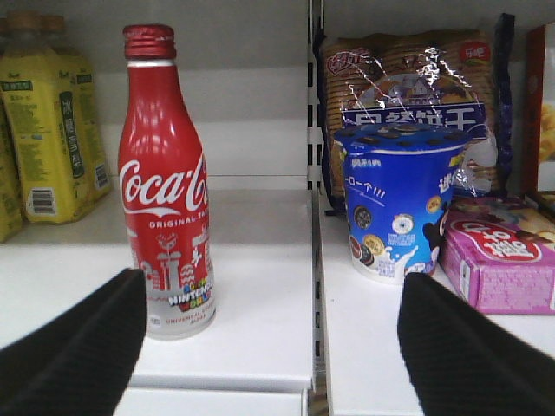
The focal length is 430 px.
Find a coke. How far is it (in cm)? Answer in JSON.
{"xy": [160, 164], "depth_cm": 24.0}
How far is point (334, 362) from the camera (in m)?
0.250
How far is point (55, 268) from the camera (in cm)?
37.5
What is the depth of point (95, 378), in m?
0.086
